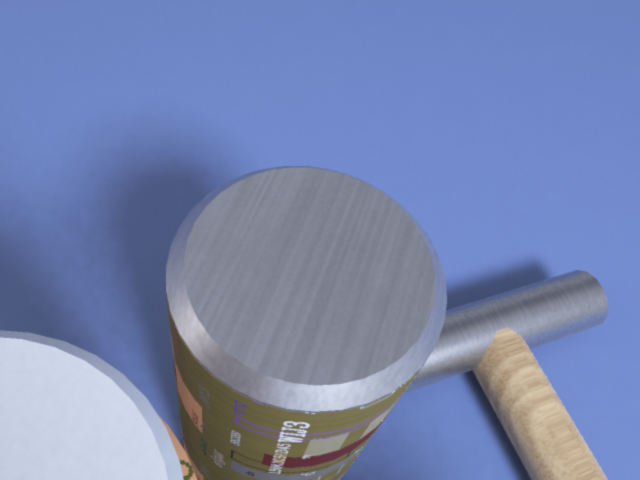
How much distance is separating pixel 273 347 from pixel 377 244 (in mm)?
37

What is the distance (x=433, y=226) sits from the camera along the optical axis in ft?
1.018

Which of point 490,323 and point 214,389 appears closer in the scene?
point 214,389

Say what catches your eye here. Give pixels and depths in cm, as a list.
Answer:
- can [296,321]: 13.3 cm

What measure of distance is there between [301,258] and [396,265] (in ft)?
0.074

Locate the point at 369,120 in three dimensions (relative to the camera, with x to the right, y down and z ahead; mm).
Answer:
(28, -67, 346)

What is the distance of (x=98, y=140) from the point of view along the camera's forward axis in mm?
309

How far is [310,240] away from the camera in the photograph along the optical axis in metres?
0.145

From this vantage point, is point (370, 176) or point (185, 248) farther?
point (370, 176)

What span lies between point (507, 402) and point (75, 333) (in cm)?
17.5

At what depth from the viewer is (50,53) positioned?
33.8cm

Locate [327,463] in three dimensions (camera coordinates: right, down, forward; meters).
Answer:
(0.002, 0.060, 0.167)

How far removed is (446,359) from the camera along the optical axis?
24.4 centimetres

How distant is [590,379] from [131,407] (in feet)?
0.792

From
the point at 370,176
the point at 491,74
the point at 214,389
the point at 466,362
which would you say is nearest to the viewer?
the point at 214,389

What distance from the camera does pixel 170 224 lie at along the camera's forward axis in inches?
11.32

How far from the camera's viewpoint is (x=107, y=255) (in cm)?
27.4

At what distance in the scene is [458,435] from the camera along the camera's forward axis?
0.825 ft
